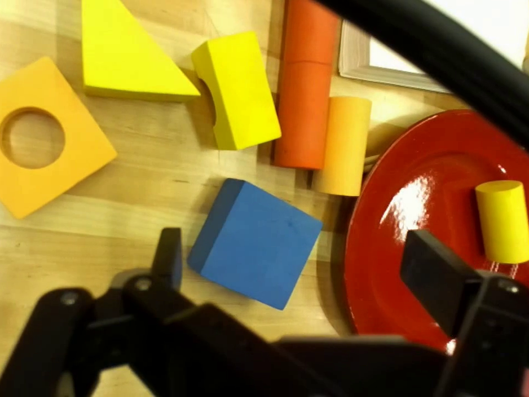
The span of the yellow cylinder along its longest direction is 8 cm.
Checking the red plate against the plain blue block, the one with less depth is the plain blue block.
distance from the red plate seen at (378, 264) to the plain blue block seen at (259, 245) is roughly 15 cm
Along the camera's viewing axis, the yellow cylinder is 40 cm out.
